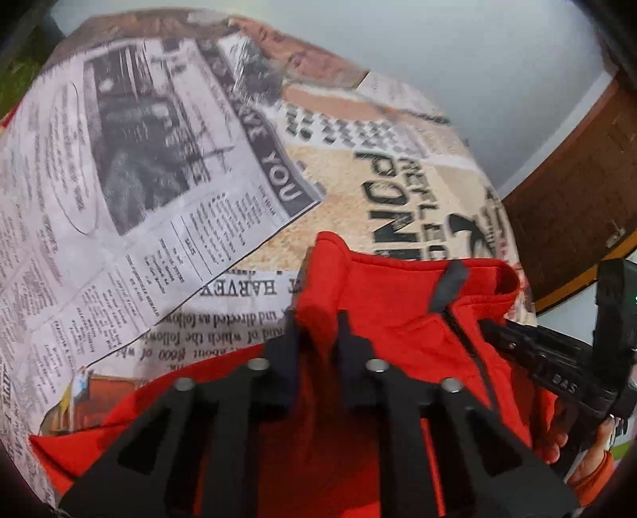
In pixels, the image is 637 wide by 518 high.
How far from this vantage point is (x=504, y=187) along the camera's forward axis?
148.4cm

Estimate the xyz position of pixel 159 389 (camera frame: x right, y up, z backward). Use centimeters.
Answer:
(-7.5, -6.2, -8.4)

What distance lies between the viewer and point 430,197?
197 millimetres

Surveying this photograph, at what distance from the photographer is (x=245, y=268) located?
0.460 ft

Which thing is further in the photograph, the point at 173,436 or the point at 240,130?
the point at 240,130

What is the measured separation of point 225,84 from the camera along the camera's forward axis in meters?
0.152

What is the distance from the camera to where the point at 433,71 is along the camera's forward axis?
0.774 meters

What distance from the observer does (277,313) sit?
0.132 metres

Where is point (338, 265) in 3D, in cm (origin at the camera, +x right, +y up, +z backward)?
(1.0, -0.5, -12.8)

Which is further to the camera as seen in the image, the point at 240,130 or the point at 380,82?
the point at 380,82

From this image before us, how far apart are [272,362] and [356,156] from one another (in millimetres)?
176

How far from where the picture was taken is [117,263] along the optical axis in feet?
0.335

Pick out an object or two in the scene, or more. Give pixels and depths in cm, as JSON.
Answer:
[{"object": "printed bedcover", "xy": [159, 191], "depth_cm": 11.9}]

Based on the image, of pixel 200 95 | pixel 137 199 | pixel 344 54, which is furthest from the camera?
pixel 344 54

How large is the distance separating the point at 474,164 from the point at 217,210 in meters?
0.294

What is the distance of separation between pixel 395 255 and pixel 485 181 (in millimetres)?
208

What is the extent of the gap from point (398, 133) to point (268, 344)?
9.32 inches

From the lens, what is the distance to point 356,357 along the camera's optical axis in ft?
0.280
